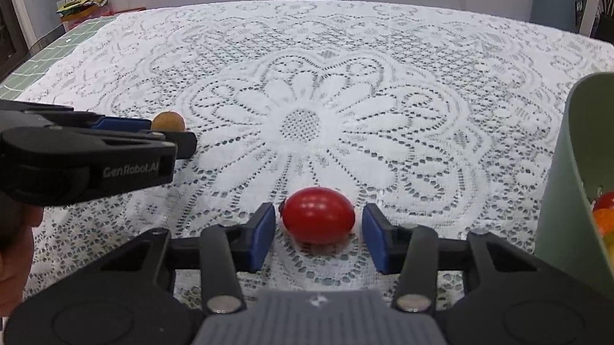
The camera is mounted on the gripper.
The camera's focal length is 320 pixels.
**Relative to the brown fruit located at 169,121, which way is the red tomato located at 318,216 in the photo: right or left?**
right

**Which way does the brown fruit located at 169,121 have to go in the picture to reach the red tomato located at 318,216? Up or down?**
down

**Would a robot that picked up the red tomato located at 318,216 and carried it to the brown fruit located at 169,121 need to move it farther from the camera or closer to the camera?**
farther

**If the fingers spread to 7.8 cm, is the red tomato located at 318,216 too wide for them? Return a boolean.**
false

